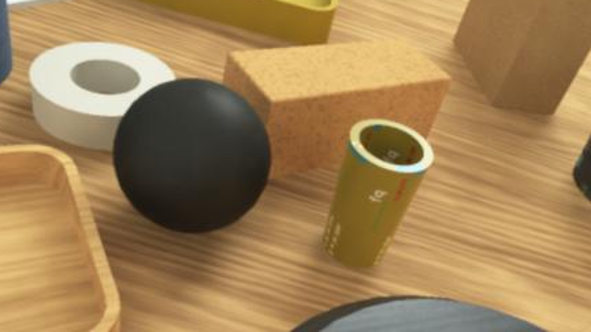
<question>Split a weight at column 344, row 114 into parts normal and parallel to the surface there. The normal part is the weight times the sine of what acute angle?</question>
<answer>roughly 0 degrees</answer>
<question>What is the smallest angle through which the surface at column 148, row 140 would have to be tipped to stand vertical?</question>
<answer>roughly 38 degrees</answer>
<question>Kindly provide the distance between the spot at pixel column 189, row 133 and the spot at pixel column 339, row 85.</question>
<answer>roughly 3.7 inches</answer>
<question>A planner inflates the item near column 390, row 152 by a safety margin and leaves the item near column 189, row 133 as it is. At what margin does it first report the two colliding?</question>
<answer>roughly 1.1 inches</answer>
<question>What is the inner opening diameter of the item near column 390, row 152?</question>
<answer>roughly 1.1 inches</answer>
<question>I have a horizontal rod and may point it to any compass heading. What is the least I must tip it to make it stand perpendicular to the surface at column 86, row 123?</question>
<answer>roughly 0 degrees</answer>
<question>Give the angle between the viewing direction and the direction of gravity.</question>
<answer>roughly 54 degrees</answer>
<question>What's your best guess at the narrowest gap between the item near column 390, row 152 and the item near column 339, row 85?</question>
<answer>roughly 1.4 inches</answer>
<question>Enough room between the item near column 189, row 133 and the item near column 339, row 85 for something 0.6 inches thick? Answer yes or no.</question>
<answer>no</answer>
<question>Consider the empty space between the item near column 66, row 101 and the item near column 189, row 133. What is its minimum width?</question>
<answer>roughly 0.8 inches</answer>
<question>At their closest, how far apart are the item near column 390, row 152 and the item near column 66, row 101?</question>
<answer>roughly 3.7 inches</answer>
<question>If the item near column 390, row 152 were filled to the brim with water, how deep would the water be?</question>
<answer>roughly 1.9 inches</answer>
